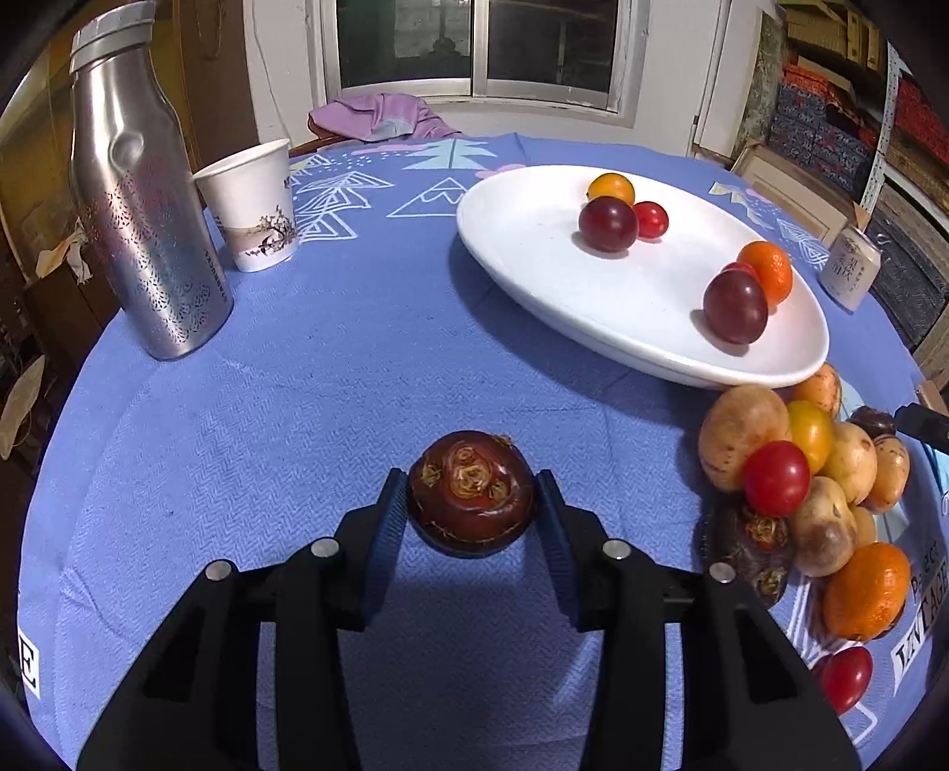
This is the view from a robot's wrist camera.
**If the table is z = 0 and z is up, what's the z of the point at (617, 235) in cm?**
2.7cm

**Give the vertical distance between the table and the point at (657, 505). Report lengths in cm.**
0.0cm

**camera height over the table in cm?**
12.1cm

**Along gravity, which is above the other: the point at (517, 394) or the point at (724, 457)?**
The point at (724, 457)

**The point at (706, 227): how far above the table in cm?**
2.1cm

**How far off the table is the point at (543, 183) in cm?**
2.6cm

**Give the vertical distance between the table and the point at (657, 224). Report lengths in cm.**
2.6cm

